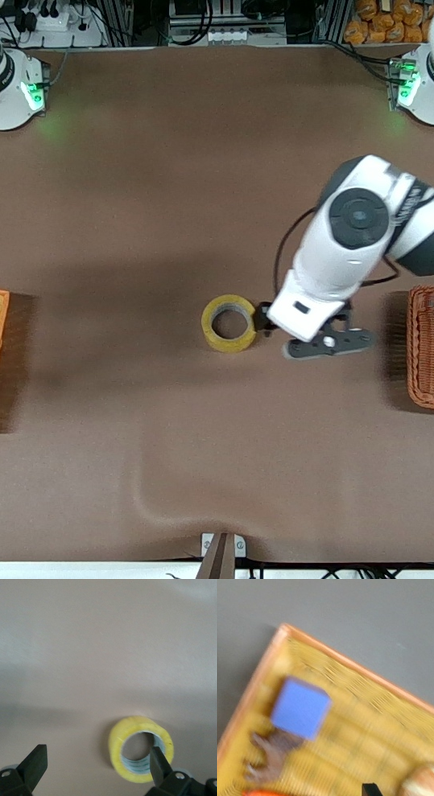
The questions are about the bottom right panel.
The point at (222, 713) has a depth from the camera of 40.1 centimetres.
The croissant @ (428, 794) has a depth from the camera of 41.4 centimetres.
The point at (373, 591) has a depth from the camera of 42.7 centimetres.
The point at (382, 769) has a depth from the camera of 44.0 centimetres.
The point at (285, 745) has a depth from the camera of 39.3 centimetres.
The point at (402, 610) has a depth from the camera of 43.5 centimetres.
